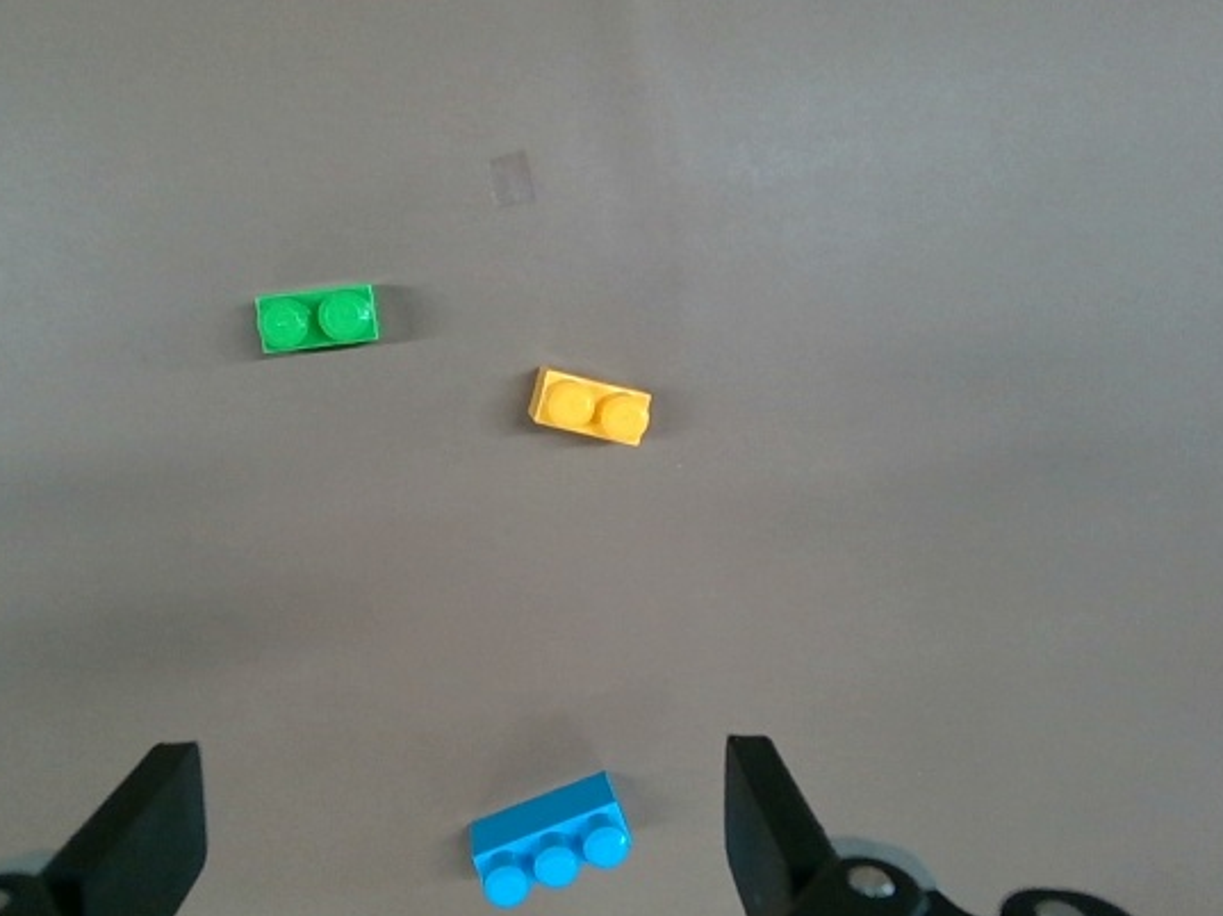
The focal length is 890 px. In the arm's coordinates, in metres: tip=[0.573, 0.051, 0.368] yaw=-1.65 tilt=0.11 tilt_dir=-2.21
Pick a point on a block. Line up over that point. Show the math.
Block: at (570, 828)
Spot straight below the gripper: (447, 436)
Error right in the picture ≈ 0.065 m
Error up in the picture ≈ -0.234 m
Picture right, in the arm's axes = (cos(yaw), sin(yaw)) = (cos(-1.65), sin(-1.65)) = (-0.079, -0.997)
Picture up, in the arm's axes = (-sin(yaw), cos(yaw)) = (0.997, -0.079)
Move = error right × picture right + error up × picture up = 0.065 × (-0.079, -0.997) + (-0.234) × (0.997, -0.079) = (-0.238, -0.046) m
Goal = tip + move = (0.573, 0.051) + (-0.238, -0.046) = (0.335, 0.005) m
Length of the move = √((-0.238)² + (-0.046)²) = 0.242 m
Already lined up (within 0.02 m)? 0.242 ≥ 0.02, so no
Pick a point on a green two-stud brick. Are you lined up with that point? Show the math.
Green two-stud brick: at (326, 315)
Spot straight below the gripper: (447, 436)
Error right in the picture ≈ -0.062 m
Error up in the picture ≈ 0.074 m
Picture right, in the arm's axes = (cos(yaw), sin(yaw)) = (cos(-1.65), sin(-1.65)) = (-0.079, -0.997)
Picture up, in the arm's axes = (-sin(yaw), cos(yaw)) = (0.997, -0.079)
Move = error right × picture right + error up × picture up = -0.062 × (-0.079, -0.997) + 0.074 × (0.997, -0.079) = (0.079, 0.056) m
Goal = tip + move = (0.573, 0.051) + (0.079, 0.056) = (0.652, 0.107) m
Length of the move = √(0.079² + 0.056²) = 0.097 m
Lined up (within 0.02 m)? 0.097 ≥ 0.02, so no
